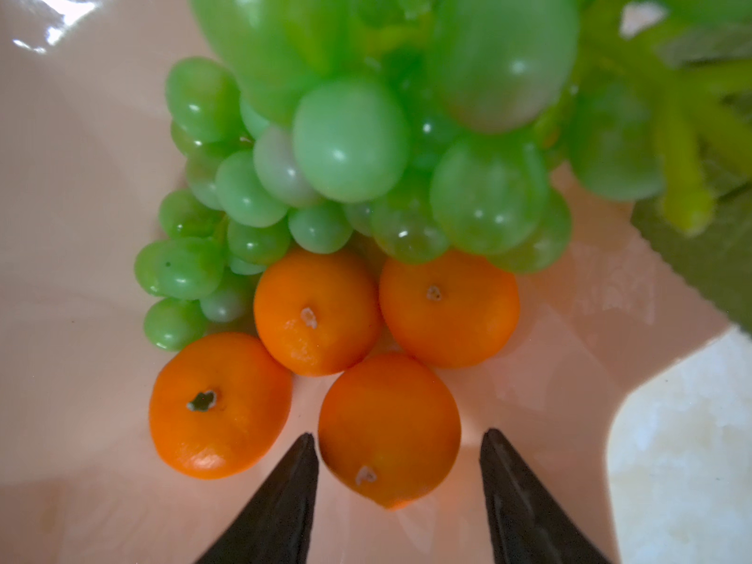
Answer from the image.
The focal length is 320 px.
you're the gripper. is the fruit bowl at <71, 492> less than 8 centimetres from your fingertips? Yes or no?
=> no
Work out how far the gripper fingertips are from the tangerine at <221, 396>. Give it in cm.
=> around 5.9 centimetres
